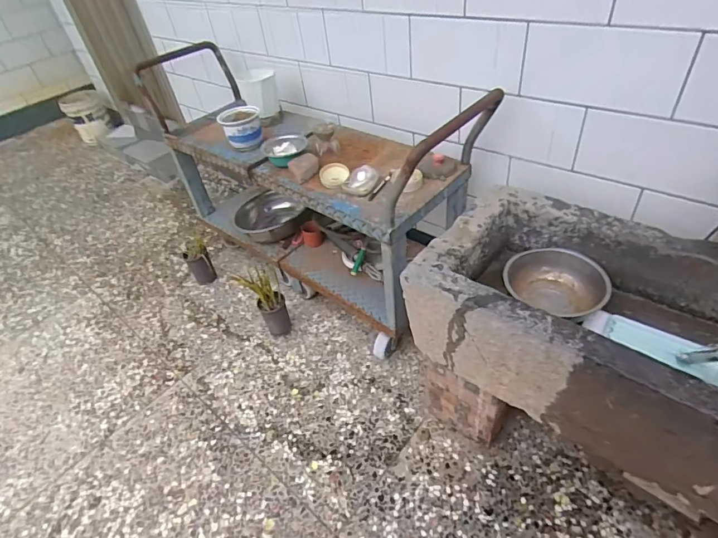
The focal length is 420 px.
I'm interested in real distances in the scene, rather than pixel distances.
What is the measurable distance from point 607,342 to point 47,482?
180.3 cm

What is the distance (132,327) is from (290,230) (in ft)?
2.941

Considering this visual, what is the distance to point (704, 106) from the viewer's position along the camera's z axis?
988 millimetres

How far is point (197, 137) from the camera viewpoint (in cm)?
201.6

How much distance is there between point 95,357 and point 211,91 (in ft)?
5.496

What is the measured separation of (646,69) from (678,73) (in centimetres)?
7.0

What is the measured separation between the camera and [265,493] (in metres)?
1.381

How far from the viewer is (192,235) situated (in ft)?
8.311

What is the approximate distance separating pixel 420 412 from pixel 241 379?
0.734m

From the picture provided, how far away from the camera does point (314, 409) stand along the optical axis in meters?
1.582

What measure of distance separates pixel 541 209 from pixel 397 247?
0.415 meters

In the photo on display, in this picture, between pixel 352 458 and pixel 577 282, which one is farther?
pixel 352 458

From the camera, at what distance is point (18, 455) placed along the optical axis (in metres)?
1.573

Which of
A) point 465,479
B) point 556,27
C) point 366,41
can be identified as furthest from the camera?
point 366,41

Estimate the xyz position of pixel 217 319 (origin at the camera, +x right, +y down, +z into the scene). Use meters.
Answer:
(-0.666, 0.238, 1.997)

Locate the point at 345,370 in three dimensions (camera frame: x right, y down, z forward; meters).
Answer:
(-0.052, 0.405, 1.687)

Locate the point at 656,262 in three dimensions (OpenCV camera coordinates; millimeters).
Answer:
(725, -17, 1034)

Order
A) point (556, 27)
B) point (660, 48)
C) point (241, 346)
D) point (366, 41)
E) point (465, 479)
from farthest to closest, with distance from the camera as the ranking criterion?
point (241, 346), point (366, 41), point (465, 479), point (556, 27), point (660, 48)

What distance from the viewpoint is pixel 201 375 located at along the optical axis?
1762 mm

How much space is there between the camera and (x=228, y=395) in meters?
1.673

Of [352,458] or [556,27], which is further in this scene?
[352,458]

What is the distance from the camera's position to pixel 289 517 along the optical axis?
1323mm

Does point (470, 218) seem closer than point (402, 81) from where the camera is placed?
Yes
